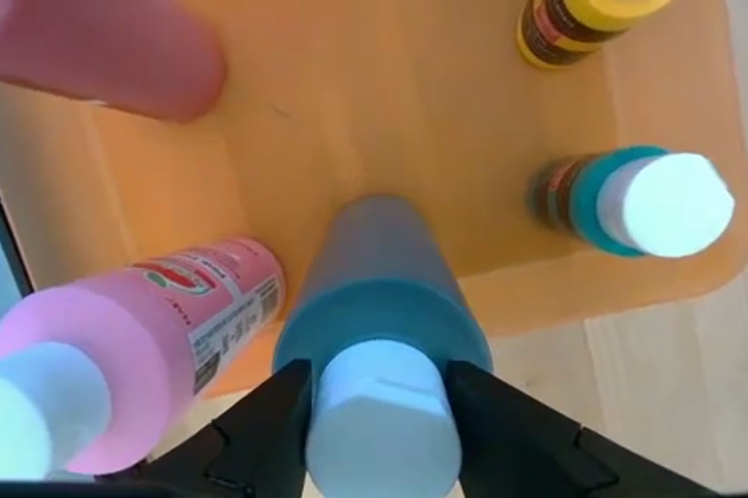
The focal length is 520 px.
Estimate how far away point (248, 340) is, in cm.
19.1
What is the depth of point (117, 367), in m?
0.121
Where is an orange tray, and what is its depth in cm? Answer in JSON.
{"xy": [454, 160], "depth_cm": 23.4}
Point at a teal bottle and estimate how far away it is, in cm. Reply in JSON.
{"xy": [636, 201], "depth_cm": 13.4}
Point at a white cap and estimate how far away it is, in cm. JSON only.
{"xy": [382, 431], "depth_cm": 8.4}
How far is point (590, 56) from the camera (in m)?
0.217
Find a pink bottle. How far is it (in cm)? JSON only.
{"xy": [117, 359], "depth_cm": 12.1}
